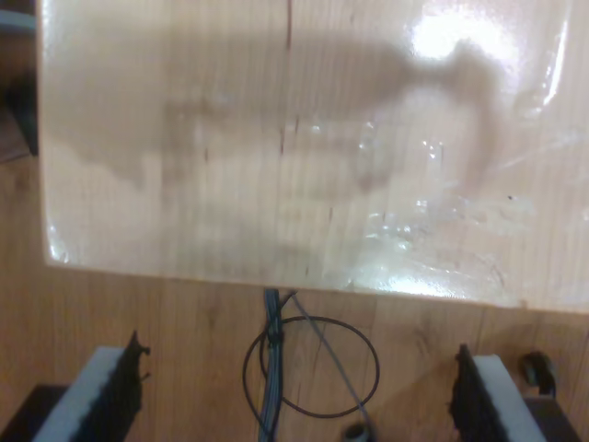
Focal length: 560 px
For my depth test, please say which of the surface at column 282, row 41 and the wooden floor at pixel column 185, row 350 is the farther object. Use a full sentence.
Between the wooden floor at pixel column 185, row 350 and the surface at column 282, row 41, the one that lies farther from the camera is the wooden floor at pixel column 185, row 350.

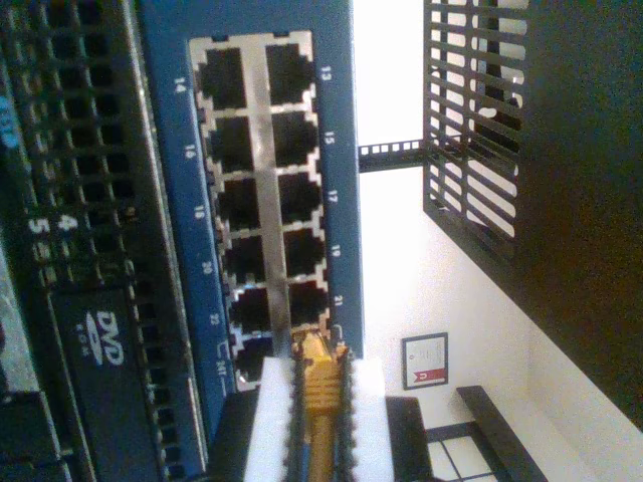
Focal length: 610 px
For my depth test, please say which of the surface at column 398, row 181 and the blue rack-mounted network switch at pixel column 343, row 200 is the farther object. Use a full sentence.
Between the blue rack-mounted network switch at pixel column 343, row 200 and the surface at column 398, row 181, the one that lies farther from the camera is the surface at column 398, row 181.

